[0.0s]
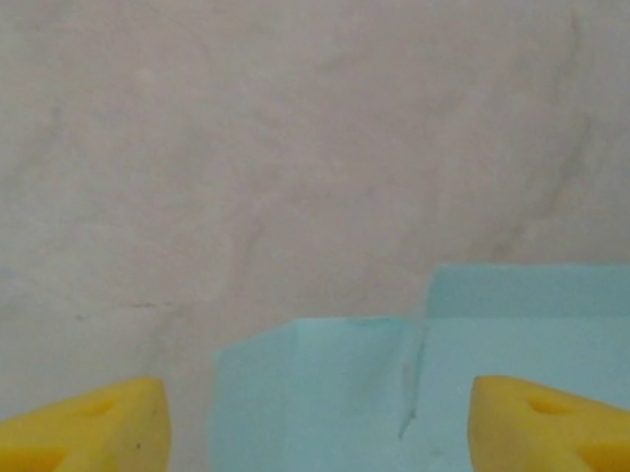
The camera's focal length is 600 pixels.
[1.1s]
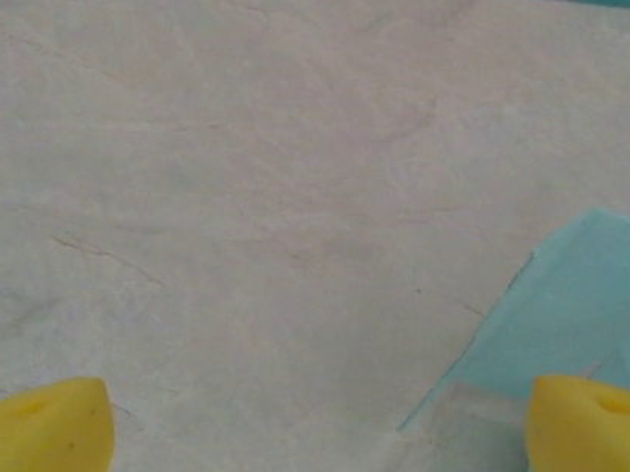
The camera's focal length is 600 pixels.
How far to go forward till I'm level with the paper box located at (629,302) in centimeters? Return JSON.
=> {"answer_cm": 9.8}
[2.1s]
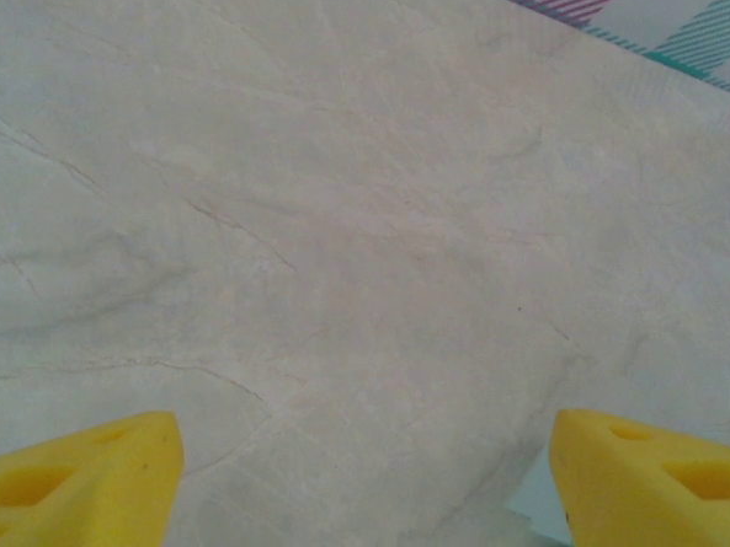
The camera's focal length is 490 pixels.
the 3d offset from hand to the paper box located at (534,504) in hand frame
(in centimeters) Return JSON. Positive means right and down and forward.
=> {"right_cm": 7.4, "down_cm": 11.5, "forward_cm": 7.0}
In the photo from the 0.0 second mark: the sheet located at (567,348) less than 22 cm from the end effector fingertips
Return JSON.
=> {"answer": true}
